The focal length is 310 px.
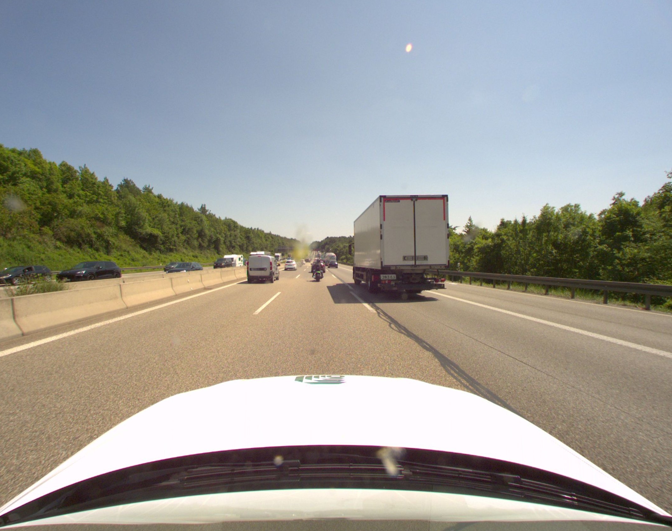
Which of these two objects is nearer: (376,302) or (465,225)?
(376,302)

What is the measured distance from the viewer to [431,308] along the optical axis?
962cm

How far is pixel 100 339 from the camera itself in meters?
5.83

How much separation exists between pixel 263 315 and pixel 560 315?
25.3 feet

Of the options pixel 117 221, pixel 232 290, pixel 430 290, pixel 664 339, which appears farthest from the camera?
pixel 117 221

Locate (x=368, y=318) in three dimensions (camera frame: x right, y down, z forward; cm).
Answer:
(80, 134, 789)

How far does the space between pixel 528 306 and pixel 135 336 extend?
10.7 metres

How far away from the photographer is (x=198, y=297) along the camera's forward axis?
1251 cm

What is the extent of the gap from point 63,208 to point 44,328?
1946 inches

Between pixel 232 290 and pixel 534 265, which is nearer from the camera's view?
pixel 232 290

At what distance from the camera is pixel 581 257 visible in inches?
879

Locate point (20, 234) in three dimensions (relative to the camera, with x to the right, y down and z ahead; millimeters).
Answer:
(-39804, -3790, 35942)

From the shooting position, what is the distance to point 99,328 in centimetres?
673

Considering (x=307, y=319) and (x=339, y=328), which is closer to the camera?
(x=339, y=328)

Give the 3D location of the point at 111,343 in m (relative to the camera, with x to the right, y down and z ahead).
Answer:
(-4.23, 1.44, 5.52)

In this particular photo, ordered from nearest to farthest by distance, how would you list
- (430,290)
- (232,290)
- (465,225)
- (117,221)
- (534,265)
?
(430,290) < (232,290) < (534,265) < (465,225) < (117,221)

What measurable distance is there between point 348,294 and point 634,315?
8864mm

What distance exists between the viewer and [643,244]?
1842 centimetres

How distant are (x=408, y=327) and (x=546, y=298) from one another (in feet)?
26.8

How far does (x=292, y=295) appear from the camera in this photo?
13.1 meters

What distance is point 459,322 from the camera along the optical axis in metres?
7.40

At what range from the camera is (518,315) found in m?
8.31

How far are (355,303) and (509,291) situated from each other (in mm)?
8346
